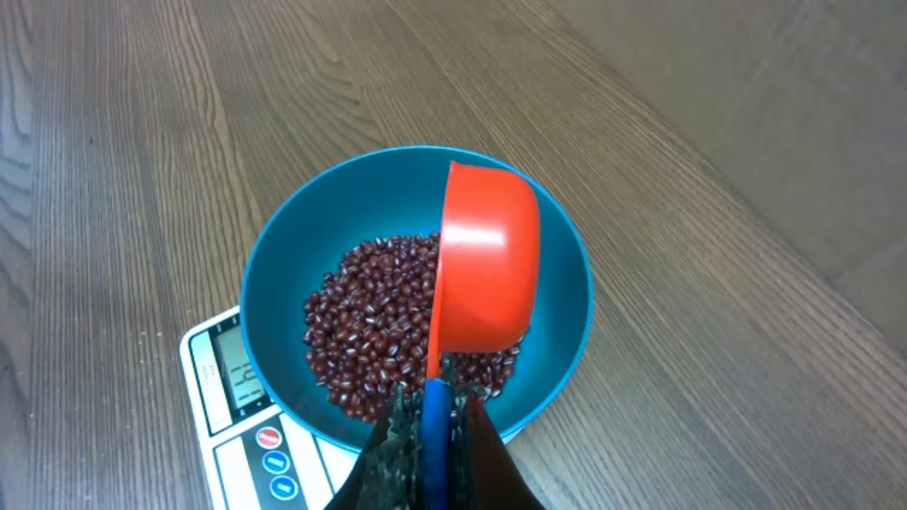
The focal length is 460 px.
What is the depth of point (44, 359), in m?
0.299
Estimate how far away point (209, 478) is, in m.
0.252
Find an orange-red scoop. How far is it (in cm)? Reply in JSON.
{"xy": [486, 282], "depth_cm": 12.9}
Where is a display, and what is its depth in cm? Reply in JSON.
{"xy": [247, 390], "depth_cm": 27.3}
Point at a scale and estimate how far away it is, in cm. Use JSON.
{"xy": [275, 468], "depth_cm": 25.1}
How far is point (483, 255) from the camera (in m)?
0.128
